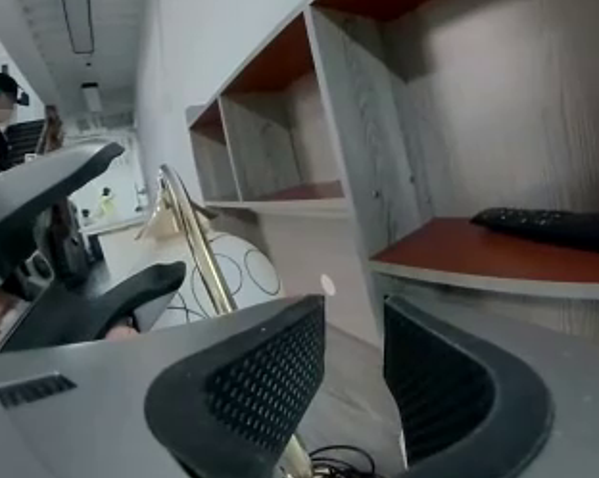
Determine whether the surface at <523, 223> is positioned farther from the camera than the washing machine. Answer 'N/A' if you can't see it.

N/A

